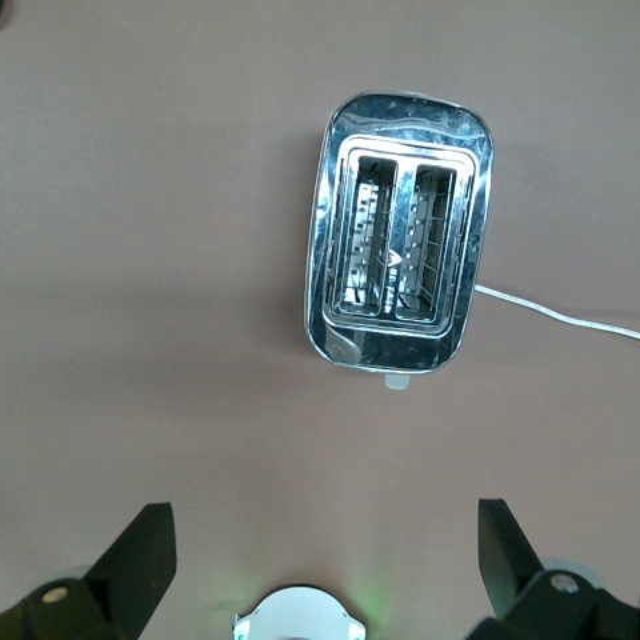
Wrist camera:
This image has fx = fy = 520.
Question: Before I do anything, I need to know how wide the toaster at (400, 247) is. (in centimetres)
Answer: About 15.6 cm.

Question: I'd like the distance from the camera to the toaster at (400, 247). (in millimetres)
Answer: About 465 mm.

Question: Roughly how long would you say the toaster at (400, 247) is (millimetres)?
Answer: About 247 mm.

